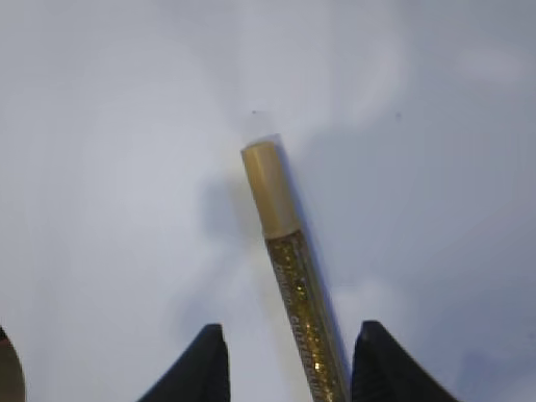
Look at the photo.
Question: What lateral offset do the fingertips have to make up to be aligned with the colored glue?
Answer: 0.2 inches right

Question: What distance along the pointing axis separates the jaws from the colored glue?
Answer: 2.1 inches

